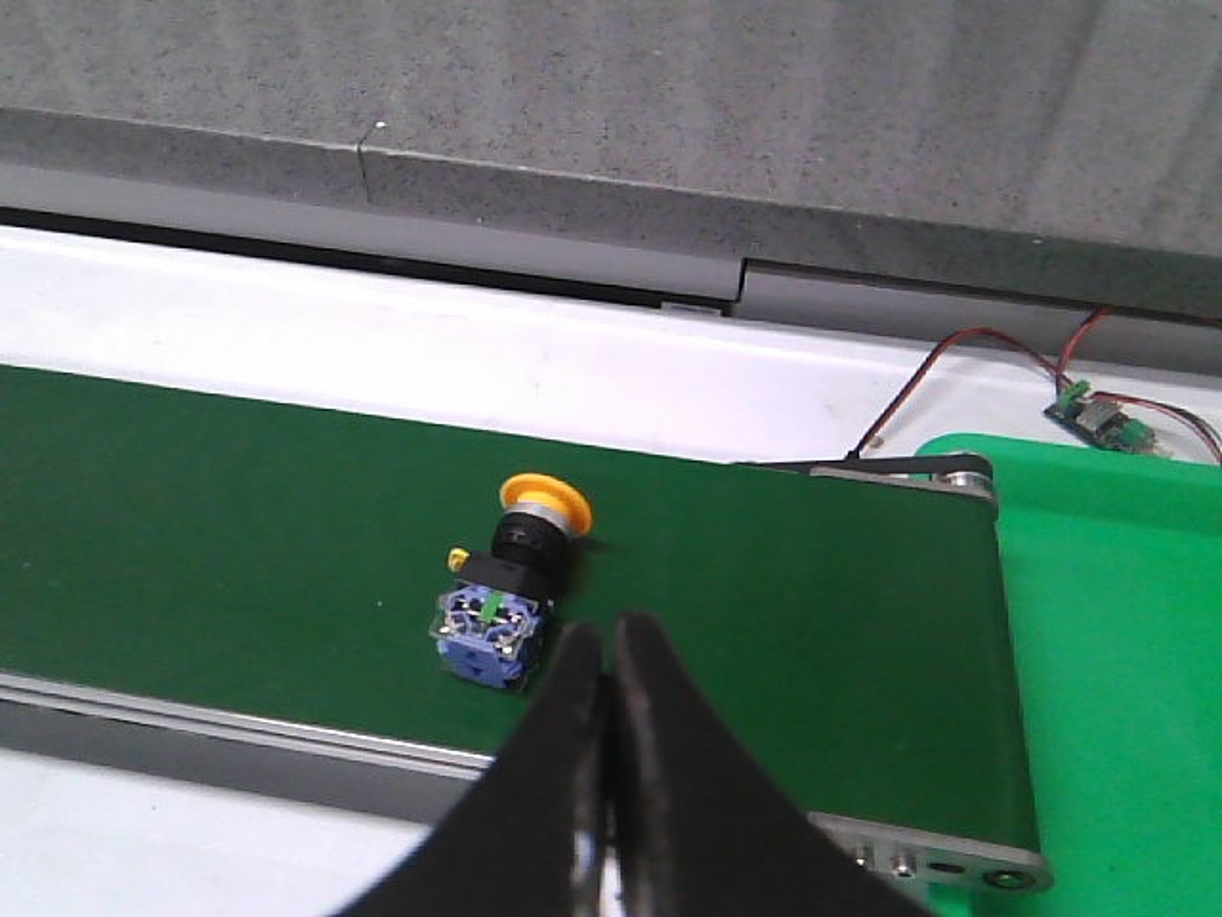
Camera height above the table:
368 millimeters
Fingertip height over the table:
262 millimeters
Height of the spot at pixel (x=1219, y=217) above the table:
90 millimeters
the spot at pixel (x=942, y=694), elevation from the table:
64 millimeters
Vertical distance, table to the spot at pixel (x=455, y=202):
62 millimeters
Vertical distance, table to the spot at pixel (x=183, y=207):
30 millimeters
